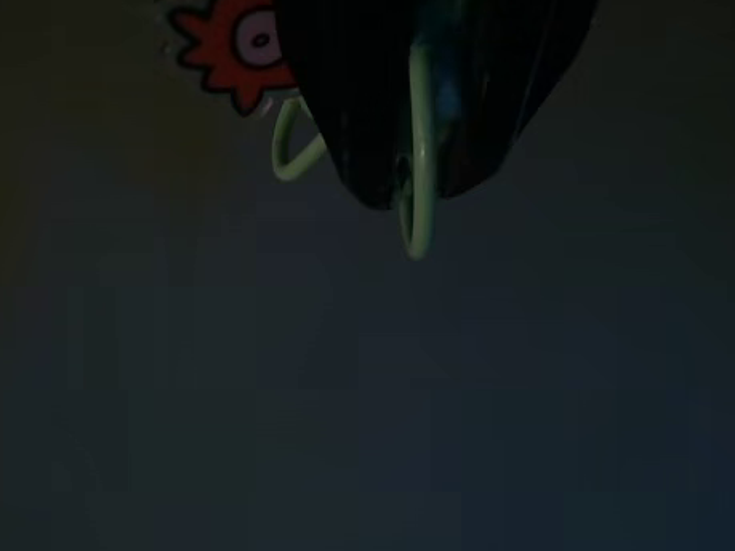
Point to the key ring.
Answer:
[415,172]

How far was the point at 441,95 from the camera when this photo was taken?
7.3 cm

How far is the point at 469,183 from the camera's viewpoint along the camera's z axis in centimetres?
8.7

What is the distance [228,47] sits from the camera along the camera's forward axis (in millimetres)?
101

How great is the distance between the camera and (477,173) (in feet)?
0.281

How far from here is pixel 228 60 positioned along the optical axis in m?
0.102

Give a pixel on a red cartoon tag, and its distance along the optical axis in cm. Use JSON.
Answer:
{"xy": [231, 39], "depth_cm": 10.1}

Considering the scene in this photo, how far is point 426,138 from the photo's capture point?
7.6 centimetres

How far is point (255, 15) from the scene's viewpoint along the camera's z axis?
0.357 feet
